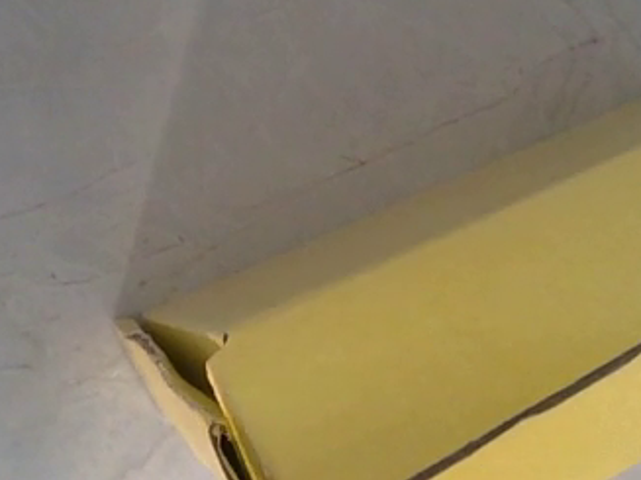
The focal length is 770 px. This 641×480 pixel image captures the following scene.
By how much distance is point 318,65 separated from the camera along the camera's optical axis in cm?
23.4

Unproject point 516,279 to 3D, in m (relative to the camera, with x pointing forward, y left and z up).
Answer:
(0.106, -0.026, -0.005)

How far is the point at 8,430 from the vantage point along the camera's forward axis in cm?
20.8

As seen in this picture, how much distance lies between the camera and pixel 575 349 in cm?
9.1

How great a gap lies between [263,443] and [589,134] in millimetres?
203

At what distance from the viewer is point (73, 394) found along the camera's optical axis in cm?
21.4

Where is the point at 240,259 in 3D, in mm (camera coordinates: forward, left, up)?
(229, 24, -6)

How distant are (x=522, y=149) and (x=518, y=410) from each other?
189 millimetres

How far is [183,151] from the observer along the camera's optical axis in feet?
0.725

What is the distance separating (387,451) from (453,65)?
0.630 ft

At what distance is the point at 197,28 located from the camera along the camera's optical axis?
22.0 cm

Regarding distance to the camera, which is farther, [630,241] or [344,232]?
[344,232]

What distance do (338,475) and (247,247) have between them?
15.7 cm

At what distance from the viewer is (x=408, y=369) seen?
0.091m

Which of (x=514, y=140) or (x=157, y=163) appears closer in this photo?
(x=157, y=163)

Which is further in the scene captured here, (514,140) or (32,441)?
(514,140)

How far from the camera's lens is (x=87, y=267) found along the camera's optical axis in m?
0.213

